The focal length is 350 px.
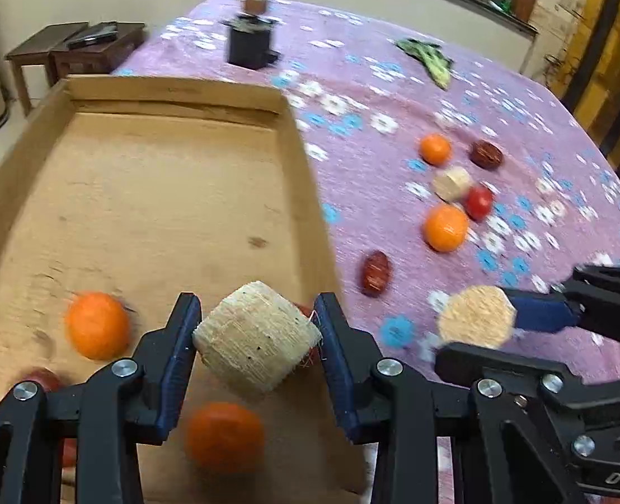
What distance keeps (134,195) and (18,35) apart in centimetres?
185.1

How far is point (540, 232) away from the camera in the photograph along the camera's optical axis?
0.308 metres

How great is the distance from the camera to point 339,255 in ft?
0.766

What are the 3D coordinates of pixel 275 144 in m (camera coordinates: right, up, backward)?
(-0.029, 0.091, -0.284)

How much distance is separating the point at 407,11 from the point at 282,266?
4.514 ft

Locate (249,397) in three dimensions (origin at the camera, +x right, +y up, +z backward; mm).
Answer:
(-17, -44, -97)

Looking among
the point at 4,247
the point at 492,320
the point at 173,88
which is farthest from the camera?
the point at 173,88

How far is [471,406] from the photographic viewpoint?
0.072 meters

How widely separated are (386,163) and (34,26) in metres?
1.830

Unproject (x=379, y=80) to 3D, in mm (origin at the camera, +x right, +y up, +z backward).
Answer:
(102, 229, -427)

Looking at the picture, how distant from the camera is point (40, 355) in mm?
130

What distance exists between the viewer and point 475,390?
75 mm

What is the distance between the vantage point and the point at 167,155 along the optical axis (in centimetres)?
24.1

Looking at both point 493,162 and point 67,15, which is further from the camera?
point 67,15

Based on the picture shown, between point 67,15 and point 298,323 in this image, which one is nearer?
point 298,323

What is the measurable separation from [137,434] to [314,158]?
26.1cm

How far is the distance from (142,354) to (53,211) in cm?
16.4

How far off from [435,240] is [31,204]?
28.9 cm

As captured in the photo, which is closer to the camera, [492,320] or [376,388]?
[376,388]

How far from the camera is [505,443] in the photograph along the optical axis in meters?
0.061

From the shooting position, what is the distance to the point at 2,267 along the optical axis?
145mm

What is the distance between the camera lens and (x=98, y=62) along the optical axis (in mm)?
932

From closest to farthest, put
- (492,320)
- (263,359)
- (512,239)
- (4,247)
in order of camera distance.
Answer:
(263,359), (492,320), (4,247), (512,239)
